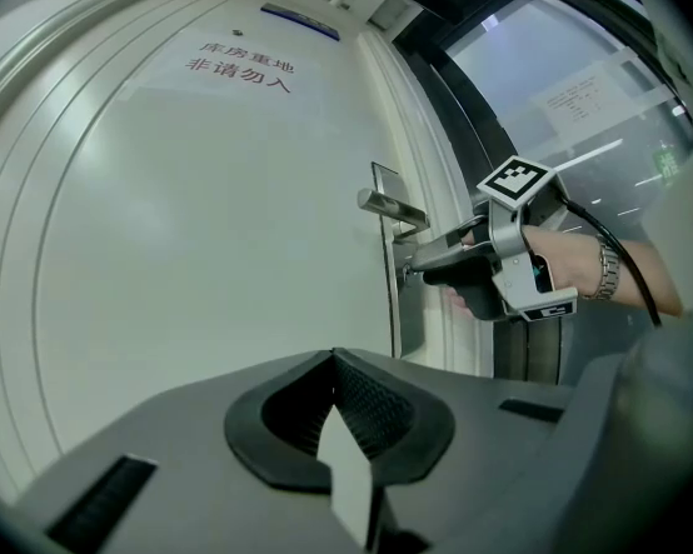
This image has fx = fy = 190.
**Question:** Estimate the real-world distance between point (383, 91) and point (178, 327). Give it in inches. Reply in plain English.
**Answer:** Measured point to point, point (383, 91) and point (178, 327) are 26 in apart.

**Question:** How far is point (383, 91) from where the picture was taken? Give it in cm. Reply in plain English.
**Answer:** From the viewpoint of this photo, point (383, 91) is 37 cm away.

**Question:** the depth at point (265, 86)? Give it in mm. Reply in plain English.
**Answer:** In camera coordinates, point (265, 86) has a depth of 200 mm.

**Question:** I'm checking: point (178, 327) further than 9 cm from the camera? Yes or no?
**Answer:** yes

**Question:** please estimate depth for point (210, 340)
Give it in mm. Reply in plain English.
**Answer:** The camera sees point (210, 340) at a depth of 148 mm.

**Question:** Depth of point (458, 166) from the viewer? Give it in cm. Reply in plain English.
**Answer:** In this image, the depth of point (458, 166) is roughly 50 cm.

